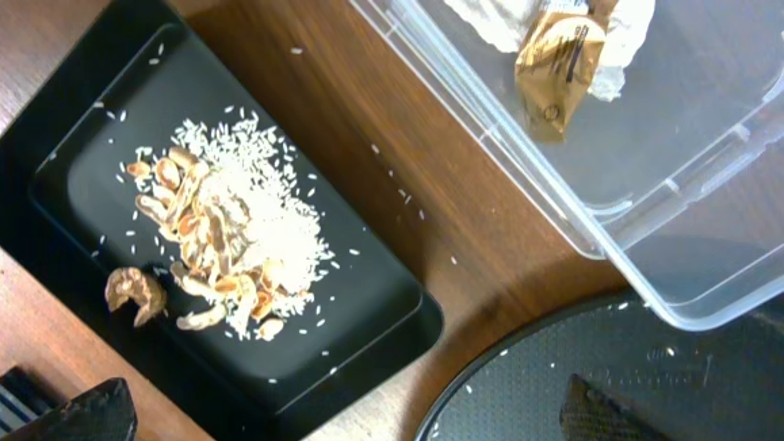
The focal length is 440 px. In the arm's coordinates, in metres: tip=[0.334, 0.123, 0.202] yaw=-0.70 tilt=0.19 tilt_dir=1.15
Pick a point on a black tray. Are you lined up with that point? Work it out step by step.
Black tray: pixel (48, 200)
Spot straight below the gripper: (368, 210)
Error right in the image: about -0.225 m
Error up in the image: about 0.004 m
Image right, in the arm's axes = (cos(yaw), sin(yaw)) = (cos(-0.70), sin(-0.70)) = (0.765, -0.644)
Image up, in the arm's axes = (-sin(yaw), cos(yaw)) = (0.644, 0.765)
Move = error right * image right + error up * image up = -0.225 * (0.765, -0.644) + 0.004 * (0.644, 0.765) = (-0.170, 0.148) m
Goal = tip + move = (0.334, 0.123) + (-0.170, 0.148) = (0.164, 0.271) m
Distance to move = sqrt((-0.170)^2 + 0.148^2) = 0.225 m
Lined up (within 0.02 m)? 0.225 >= 0.02, so no
